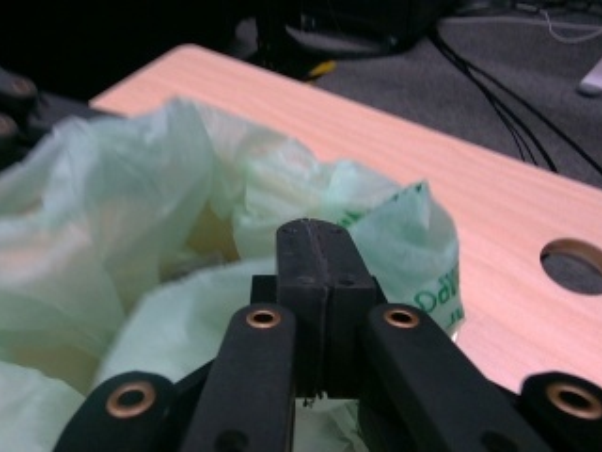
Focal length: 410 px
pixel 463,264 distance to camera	32.2 cm.
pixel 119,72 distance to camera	123.0 cm.
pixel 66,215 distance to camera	12.2 cm.
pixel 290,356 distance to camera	6.1 cm.
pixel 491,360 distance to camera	27.5 cm.
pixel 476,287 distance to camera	30.9 cm.
